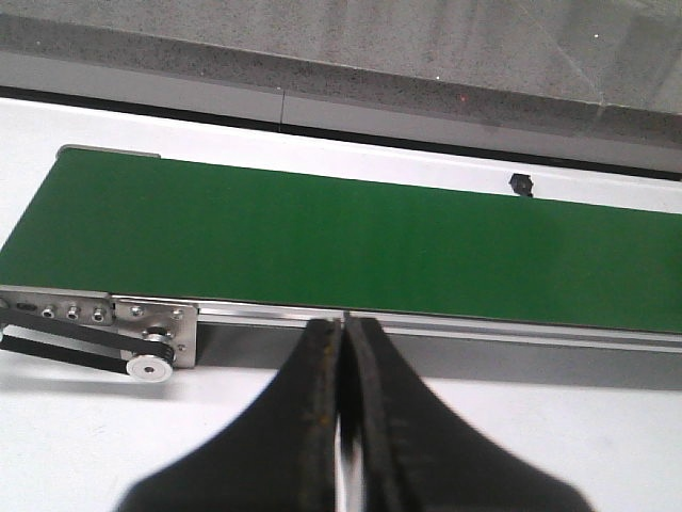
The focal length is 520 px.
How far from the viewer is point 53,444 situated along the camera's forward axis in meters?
0.32

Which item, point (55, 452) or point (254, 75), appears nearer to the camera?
point (55, 452)

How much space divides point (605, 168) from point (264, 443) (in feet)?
2.39

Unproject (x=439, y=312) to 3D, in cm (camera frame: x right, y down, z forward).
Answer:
(6.8, 5.5, 36.3)

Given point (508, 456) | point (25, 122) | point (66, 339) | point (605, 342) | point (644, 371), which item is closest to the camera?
point (508, 456)

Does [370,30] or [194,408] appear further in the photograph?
[370,30]

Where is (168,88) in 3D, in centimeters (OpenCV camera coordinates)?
(-19.5, -16.3, 59.3)

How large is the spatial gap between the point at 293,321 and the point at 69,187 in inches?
7.84

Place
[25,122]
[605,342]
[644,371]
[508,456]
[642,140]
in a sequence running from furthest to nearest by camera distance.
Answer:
[642,140]
[25,122]
[644,371]
[605,342]
[508,456]

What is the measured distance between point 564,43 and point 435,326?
59.5cm

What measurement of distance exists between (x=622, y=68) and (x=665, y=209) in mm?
213

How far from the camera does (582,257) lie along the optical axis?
17.11 inches

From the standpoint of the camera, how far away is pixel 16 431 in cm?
32.4

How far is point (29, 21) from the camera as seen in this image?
0.53 meters

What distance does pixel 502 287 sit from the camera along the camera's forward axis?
39.2cm

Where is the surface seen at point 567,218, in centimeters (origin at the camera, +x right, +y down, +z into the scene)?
(20.3, -1.3, 47.4)

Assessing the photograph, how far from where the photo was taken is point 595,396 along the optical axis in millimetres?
420

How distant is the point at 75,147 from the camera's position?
1.403 ft

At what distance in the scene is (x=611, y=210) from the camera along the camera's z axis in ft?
1.62

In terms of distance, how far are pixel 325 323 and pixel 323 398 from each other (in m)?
0.03

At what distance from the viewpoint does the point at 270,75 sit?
58.1cm

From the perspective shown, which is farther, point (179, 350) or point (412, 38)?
point (412, 38)

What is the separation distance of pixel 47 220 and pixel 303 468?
0.36m
